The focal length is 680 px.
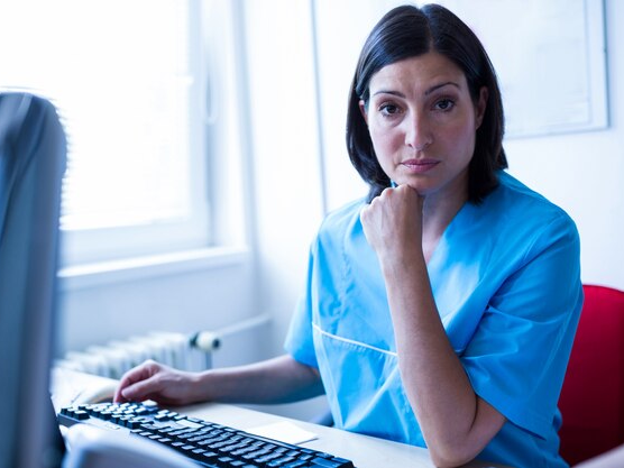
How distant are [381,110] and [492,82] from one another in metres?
0.20

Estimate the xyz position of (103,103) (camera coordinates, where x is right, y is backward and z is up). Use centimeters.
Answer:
(-64, -209, 40)

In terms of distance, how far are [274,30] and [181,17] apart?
0.33 m

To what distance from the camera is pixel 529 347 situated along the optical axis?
3.13 feet

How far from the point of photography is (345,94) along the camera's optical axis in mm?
2254

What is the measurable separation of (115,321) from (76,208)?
1.18 feet

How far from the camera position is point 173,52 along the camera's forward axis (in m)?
2.36

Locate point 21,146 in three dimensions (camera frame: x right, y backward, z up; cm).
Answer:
(-15, -36, 5)

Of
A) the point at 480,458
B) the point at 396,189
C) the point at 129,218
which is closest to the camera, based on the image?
the point at 480,458

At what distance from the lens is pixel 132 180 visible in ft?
7.24

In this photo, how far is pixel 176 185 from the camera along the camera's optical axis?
2397 mm

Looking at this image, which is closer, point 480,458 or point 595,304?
point 480,458

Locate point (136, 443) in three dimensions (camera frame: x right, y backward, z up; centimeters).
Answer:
(-9, -37, -11)

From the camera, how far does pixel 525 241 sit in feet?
3.38

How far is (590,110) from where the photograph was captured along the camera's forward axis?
174 cm

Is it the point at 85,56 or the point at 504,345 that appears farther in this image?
the point at 85,56

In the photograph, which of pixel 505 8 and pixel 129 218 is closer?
pixel 505 8

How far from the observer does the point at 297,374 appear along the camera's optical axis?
1370mm

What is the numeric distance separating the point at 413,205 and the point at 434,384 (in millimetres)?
314

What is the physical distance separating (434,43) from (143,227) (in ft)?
4.46

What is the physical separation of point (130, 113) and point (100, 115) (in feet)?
0.42

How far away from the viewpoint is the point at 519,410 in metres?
0.94

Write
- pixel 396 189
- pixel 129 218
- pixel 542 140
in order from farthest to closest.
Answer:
pixel 129 218 → pixel 542 140 → pixel 396 189
